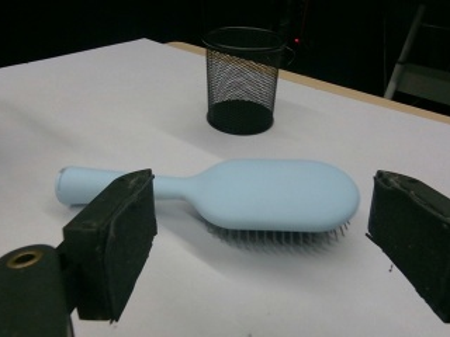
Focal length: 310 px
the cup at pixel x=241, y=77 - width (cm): 7.4
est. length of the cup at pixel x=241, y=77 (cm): 12.6
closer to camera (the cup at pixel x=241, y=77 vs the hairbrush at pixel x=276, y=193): hairbrush
